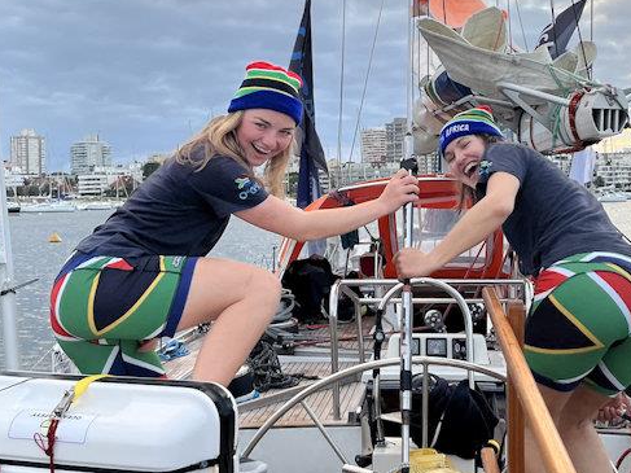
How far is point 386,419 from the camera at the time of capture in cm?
363

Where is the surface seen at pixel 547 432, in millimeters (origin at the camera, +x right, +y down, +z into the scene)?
(481, 409, 1664)

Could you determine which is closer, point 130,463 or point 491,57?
point 130,463

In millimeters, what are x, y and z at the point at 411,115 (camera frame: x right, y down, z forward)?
(1270, -1610, 10563)

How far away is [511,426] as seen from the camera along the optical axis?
2651mm

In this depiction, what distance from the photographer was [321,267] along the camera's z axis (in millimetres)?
11467

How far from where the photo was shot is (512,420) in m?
2.66

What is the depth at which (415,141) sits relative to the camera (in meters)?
9.87

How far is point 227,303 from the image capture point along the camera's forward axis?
2408 mm

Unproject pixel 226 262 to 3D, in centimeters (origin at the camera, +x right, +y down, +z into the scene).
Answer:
(-29, 8, 246)

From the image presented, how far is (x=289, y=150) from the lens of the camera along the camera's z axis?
2899 mm

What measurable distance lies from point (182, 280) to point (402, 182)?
92 cm

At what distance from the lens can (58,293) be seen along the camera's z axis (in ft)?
8.06

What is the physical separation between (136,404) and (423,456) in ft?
4.84

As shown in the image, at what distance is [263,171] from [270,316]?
75cm

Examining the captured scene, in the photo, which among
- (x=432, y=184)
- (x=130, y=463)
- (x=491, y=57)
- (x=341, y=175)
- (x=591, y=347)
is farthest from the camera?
(x=341, y=175)

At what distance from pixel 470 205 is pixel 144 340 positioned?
1614 mm

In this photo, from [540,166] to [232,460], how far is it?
1717 mm

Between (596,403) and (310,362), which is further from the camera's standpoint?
(310,362)

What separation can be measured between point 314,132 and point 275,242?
1479 inches

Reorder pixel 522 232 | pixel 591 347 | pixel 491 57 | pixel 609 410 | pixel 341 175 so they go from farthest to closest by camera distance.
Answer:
pixel 341 175 → pixel 491 57 → pixel 609 410 → pixel 522 232 → pixel 591 347

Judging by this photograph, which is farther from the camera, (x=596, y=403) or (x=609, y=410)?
(x=609, y=410)

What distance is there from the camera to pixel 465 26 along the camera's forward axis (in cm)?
792
